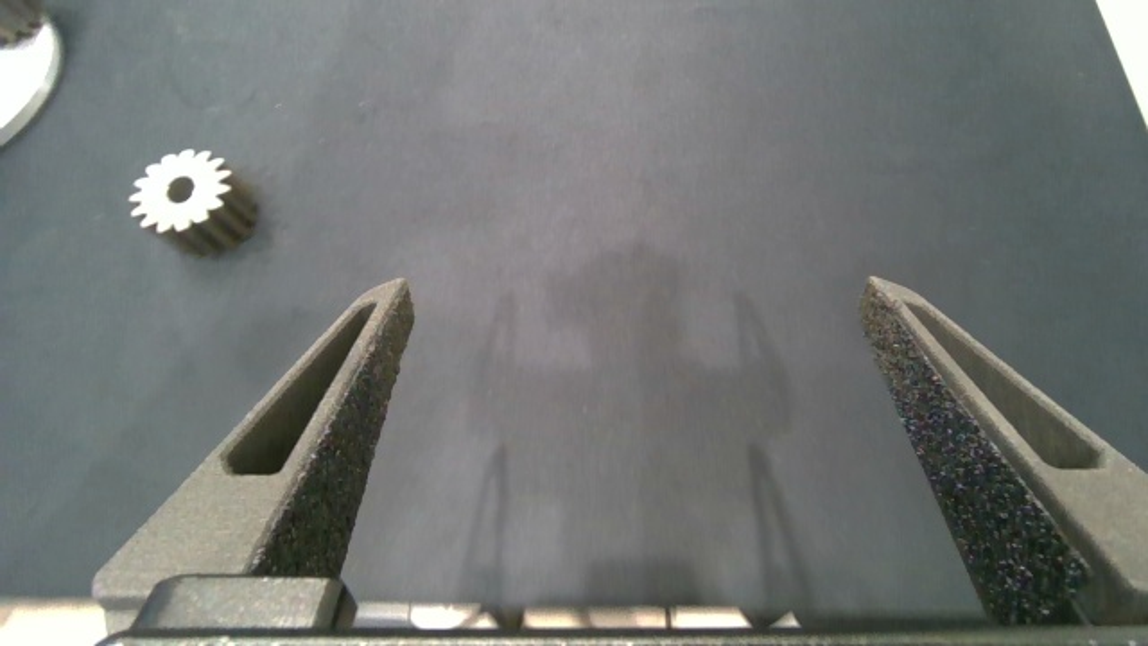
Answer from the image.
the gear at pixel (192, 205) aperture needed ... 3.8 cm
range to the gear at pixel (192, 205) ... 25.2 cm
